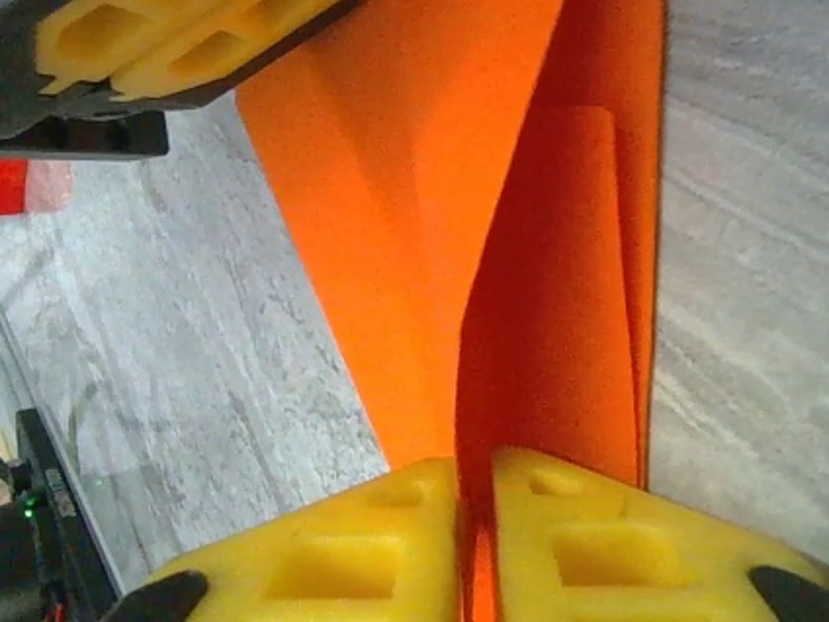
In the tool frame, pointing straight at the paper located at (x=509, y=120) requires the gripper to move up.
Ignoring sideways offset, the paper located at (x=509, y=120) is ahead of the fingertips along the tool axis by 0.8 in.
